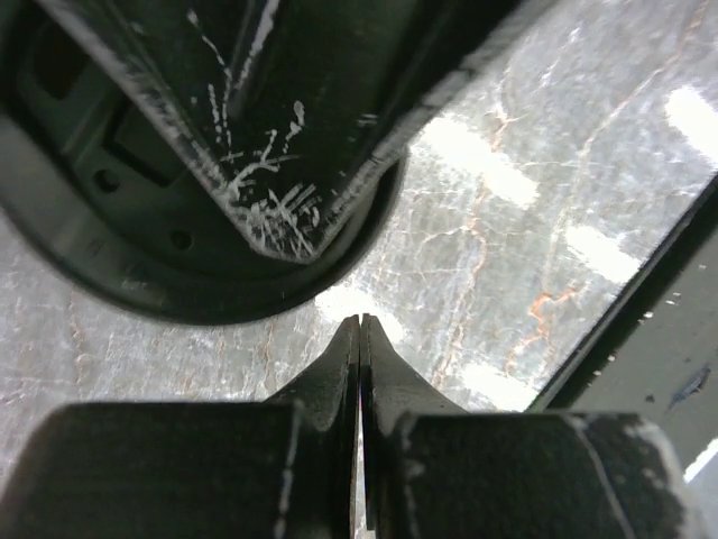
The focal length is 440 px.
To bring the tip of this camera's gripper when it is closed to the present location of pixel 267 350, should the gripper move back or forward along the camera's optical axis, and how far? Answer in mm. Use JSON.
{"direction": "forward", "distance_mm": 65}

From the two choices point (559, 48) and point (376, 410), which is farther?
point (559, 48)

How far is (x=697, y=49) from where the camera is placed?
20.7 centimetres

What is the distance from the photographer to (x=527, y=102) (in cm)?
19.9

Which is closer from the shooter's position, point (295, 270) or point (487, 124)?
point (295, 270)

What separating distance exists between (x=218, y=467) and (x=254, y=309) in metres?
0.069

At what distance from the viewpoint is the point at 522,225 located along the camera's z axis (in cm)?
21.9

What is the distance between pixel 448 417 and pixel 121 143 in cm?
7.8

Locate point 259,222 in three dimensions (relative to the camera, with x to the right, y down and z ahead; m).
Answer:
(-0.018, -0.008, 0.073)

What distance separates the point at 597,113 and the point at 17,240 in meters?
0.262

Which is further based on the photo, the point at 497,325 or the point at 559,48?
the point at 497,325

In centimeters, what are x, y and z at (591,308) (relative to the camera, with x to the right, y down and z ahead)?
(12.6, 2.1, 24.3)

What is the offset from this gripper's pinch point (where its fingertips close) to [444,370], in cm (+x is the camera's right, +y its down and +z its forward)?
(4.4, 3.5, 8.8)

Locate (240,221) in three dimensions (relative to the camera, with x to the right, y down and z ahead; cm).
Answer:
(-2.1, -0.8, 7.2)

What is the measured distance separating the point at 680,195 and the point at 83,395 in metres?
0.316

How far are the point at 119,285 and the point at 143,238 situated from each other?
0.039 ft

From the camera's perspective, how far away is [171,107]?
0.054 m

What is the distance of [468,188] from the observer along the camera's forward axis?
0.207m

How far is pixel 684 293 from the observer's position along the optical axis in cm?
25.2

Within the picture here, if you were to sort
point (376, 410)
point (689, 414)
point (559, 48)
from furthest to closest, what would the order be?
point (689, 414) > point (559, 48) > point (376, 410)

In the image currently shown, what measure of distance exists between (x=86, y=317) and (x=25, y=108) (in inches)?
5.64

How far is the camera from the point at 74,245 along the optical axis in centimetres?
8.4

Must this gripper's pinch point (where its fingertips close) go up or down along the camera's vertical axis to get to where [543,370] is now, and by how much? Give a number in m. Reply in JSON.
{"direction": "down", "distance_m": 0.038}

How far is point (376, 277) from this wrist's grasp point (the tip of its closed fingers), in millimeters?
66

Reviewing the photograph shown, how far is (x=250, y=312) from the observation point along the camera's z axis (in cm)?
9.9

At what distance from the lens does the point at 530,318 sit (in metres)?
0.237

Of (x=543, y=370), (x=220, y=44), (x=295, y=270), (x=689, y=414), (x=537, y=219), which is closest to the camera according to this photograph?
(x=220, y=44)
